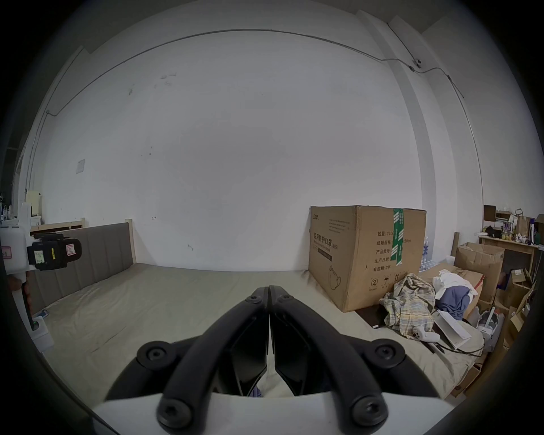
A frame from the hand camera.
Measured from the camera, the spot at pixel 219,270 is 45.6 inches away.
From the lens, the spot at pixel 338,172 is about 46.8 inches away.
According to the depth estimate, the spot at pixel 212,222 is 44.9 inches from the camera.
